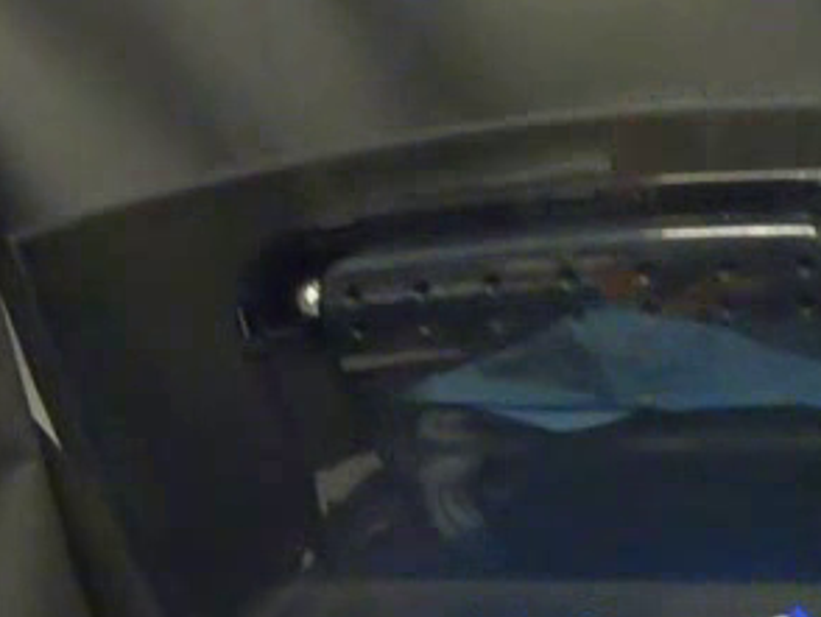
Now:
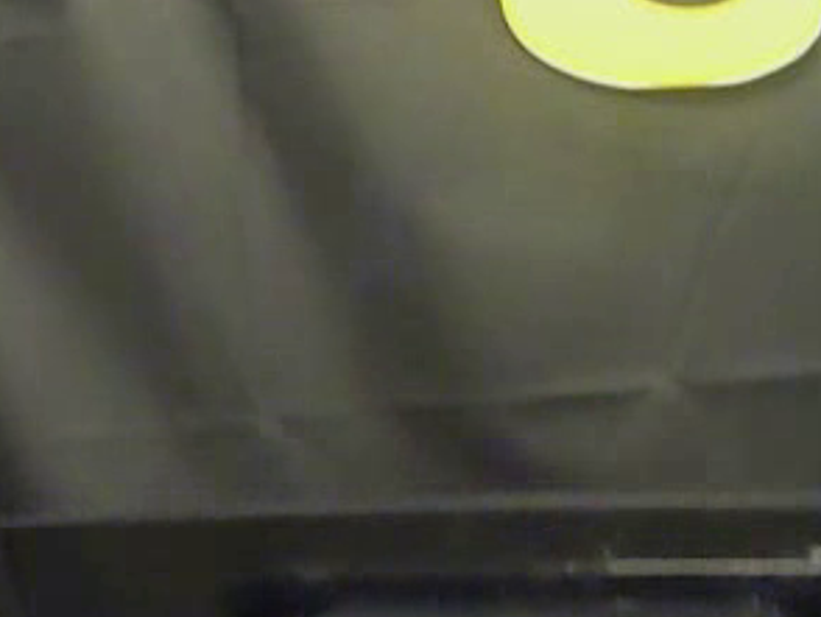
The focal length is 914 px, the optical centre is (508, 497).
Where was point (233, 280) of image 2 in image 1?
[255, 47]
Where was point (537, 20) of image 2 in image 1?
out of view
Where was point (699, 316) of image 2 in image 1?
[735, 51]
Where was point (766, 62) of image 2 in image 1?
out of view
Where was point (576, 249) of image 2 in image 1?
out of view
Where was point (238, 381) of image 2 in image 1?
[270, 143]
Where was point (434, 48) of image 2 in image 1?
out of view
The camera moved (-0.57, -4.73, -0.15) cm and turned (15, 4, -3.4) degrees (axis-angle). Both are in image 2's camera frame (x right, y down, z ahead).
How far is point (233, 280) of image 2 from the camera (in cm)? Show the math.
Same point in image 1: (255, 47)
Lens distortion: too large to triangulate
Depth by eye ~ 69.3 cm
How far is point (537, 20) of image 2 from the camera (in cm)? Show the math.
Same point in image 1: out of view, so can't triangulate
Depth by eye ~ 66.0 cm
